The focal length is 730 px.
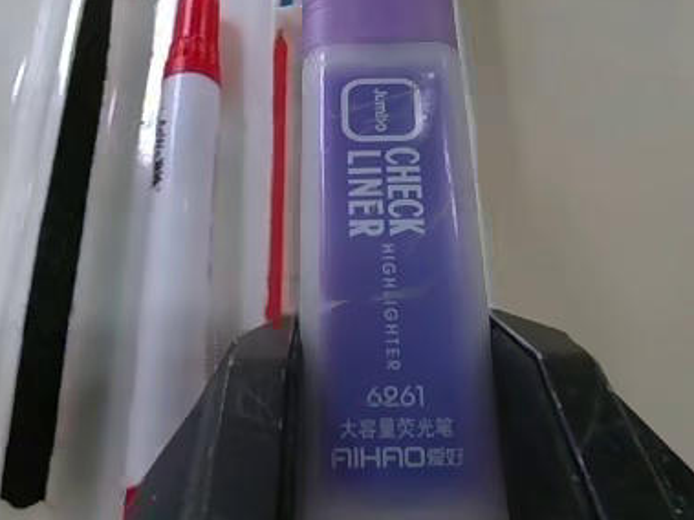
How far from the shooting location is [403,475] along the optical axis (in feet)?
0.261

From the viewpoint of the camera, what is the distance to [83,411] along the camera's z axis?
0.444 ft

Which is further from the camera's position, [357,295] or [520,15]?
[520,15]

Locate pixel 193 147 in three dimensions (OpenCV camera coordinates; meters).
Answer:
(-0.033, -0.024, 0.155)

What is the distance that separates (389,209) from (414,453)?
0.103 feet

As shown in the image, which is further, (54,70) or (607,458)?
(54,70)

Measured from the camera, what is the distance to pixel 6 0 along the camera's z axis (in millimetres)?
170

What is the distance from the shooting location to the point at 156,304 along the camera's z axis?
5.45 inches

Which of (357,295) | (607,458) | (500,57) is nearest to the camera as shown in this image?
(607,458)

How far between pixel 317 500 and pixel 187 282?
7.1 centimetres

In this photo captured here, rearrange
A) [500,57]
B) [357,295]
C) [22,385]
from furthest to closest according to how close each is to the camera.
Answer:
[500,57]
[22,385]
[357,295]

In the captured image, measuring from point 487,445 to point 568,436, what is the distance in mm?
15

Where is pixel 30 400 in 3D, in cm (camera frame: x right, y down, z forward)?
(-5.9, 2.6, 13.1)

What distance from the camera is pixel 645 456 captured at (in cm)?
6.7

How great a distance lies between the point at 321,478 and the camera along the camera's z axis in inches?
3.16

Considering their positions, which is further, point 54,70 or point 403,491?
point 54,70

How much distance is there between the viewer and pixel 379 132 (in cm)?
9.9

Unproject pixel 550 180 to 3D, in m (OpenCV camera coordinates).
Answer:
(0.041, -0.016, 0.147)

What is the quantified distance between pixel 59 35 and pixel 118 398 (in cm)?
9.0

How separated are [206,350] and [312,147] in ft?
0.175

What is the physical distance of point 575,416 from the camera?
70 mm

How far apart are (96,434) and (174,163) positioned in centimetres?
5.8

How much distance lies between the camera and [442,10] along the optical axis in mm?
110
